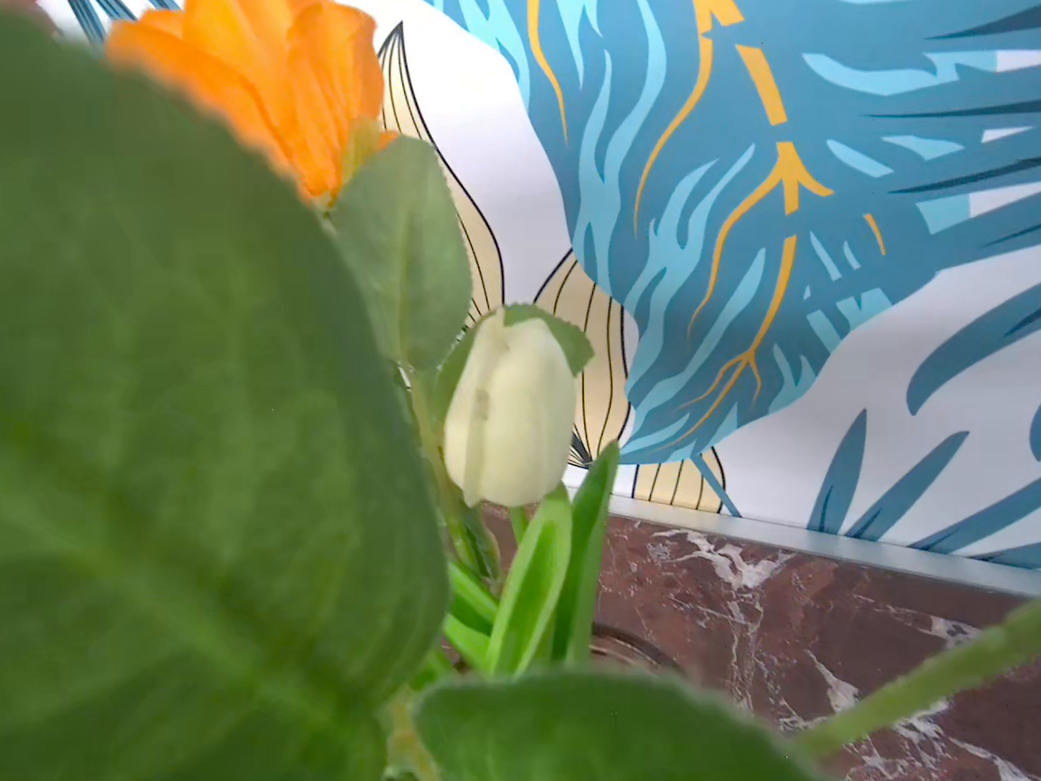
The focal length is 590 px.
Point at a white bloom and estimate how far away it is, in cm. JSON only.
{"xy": [519, 447], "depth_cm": 13.2}
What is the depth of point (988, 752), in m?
0.326
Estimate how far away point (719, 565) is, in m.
0.447
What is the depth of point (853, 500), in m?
0.434
